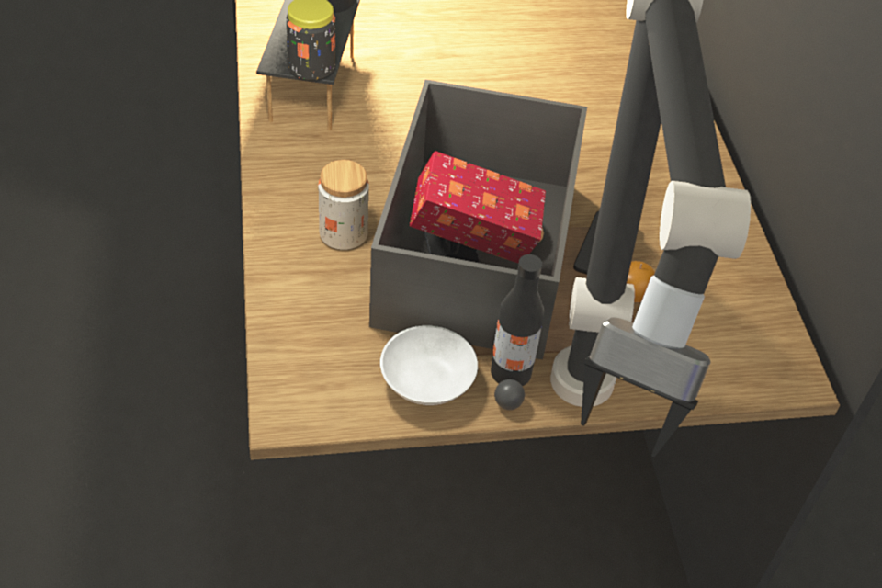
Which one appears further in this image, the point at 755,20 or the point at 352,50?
the point at 352,50

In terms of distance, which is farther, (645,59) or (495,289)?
(495,289)

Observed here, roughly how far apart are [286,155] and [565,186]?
471 millimetres

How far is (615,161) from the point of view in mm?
1399

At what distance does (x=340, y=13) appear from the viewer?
2.00 metres

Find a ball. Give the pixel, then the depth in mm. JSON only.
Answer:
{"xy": [509, 394], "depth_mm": 1592}

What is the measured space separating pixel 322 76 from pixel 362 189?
255 millimetres

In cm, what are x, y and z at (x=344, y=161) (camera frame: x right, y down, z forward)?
(-14.6, -20.1, 175.1)

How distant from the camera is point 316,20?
1.79 metres

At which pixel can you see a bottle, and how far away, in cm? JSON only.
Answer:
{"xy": [519, 325], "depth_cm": 154.4}

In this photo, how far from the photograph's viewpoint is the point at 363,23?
7.214 ft

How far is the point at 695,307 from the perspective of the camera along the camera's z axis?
1161mm

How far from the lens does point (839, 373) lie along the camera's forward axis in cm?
171.4

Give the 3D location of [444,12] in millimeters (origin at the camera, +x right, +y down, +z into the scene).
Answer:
(6, -546, 2239)

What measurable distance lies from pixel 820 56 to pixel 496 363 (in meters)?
0.67

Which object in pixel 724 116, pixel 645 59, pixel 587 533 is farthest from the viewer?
pixel 587 533

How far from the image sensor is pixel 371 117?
2.02m

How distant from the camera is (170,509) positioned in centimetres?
247.2

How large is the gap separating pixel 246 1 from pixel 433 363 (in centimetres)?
94.2
